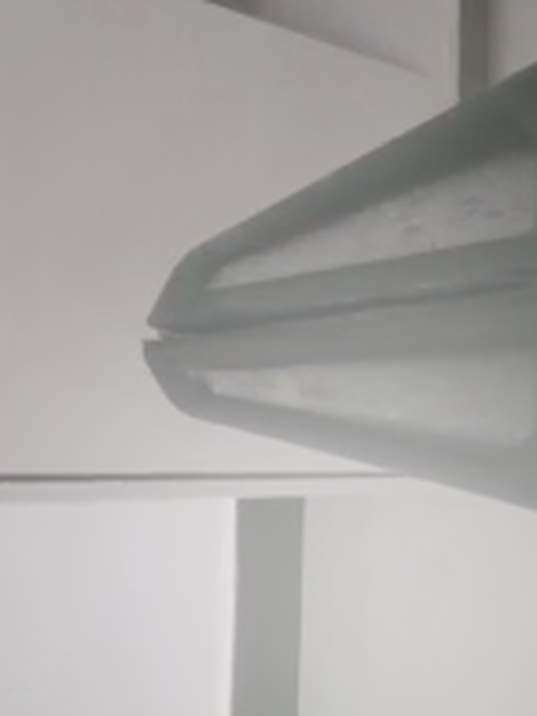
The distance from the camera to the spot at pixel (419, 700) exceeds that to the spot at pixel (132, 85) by thirty-two centimetres.
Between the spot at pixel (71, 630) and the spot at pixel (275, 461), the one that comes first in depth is the spot at pixel (275, 461).
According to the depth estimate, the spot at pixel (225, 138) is sixty centimetres from the camera.
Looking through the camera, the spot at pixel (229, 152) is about sixty centimetres away.
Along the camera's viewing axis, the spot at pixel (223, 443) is fifty-five centimetres out.
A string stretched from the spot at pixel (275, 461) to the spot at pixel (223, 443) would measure four centimetres.
